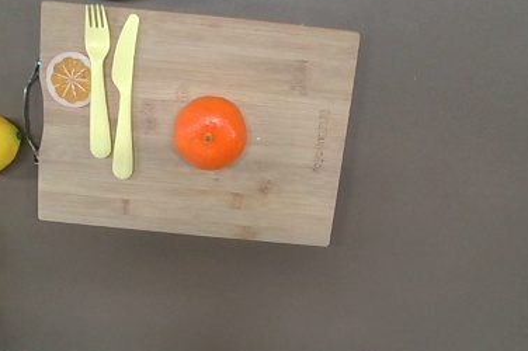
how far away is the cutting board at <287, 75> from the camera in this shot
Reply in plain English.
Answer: The cutting board at <287, 75> sits about 57.4 cm away.
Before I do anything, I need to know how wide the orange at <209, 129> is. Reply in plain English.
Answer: About 7.1 cm.
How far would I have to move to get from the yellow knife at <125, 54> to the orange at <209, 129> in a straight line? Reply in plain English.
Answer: approx 12.5 cm
